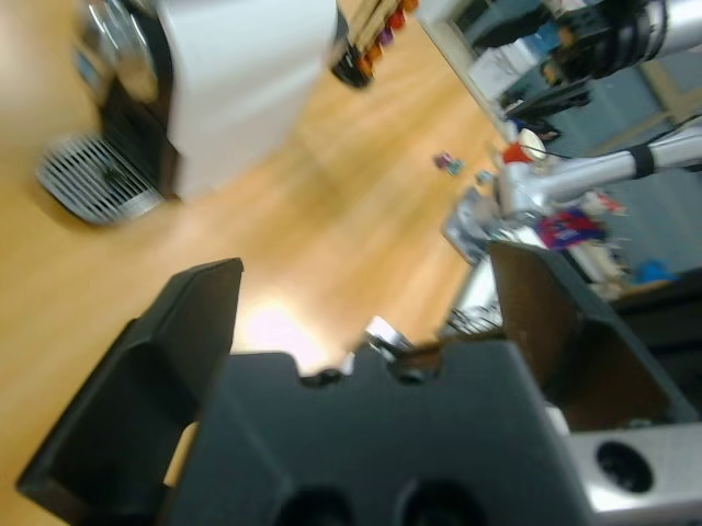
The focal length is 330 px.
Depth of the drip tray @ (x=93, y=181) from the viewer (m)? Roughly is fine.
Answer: 0.32 meters
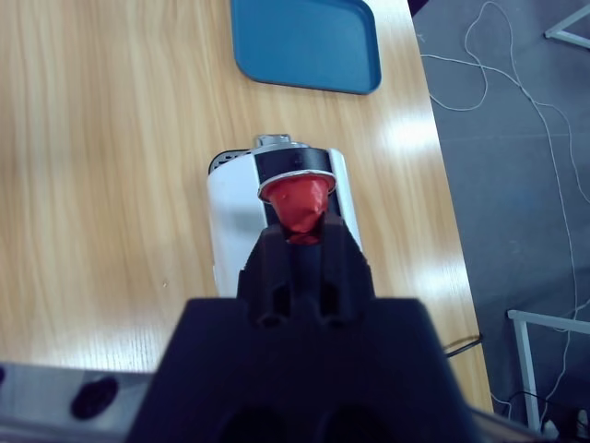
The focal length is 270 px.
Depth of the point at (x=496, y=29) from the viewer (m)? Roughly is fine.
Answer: 1.75 meters
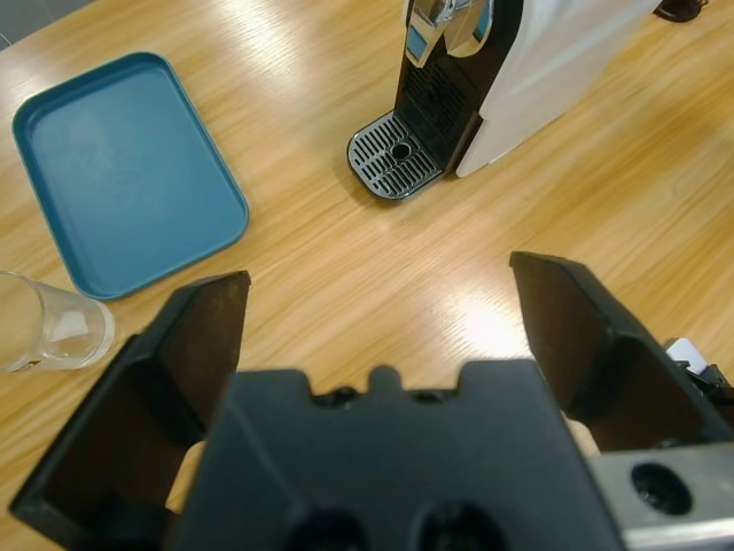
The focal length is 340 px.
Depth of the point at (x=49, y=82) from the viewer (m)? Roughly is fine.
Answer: 0.35 meters
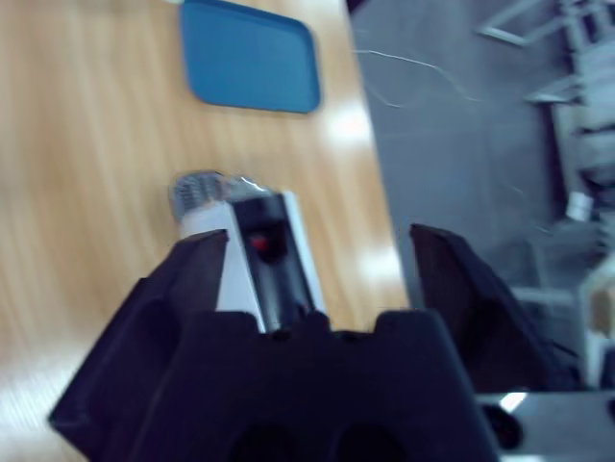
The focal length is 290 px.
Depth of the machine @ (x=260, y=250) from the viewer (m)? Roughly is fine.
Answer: 0.25 meters
